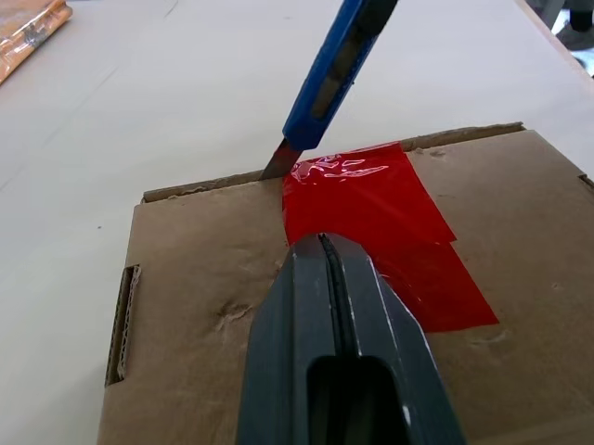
How far off is the red tape seen at [380, 232] from whoever took this picture? Round it. Write numbers in words.
=> eleven centimetres
Can you tell how far the point at [255, 186] is from the camera? Round it. Write numbers in words.
=> thirteen centimetres
From the viewpoint of this shot, is the point at [274, 222] under 20 centimetres away? (Y/N)
=> Y
Straight-line distance, the red tape seen at [380, 232] to the point at [406, 190]? Round it. Write numbers in words.
=> two centimetres
Which has the larger depth value, the point at [381, 172] or the point at [226, 281]?
=> the point at [381, 172]
what depth is the point at [406, 190] at
Round it. Write numbers in words.
=> twelve centimetres
From the point at [255, 186], how far is the point at [208, 293]? Round it. Write numbers in words.
=> four centimetres
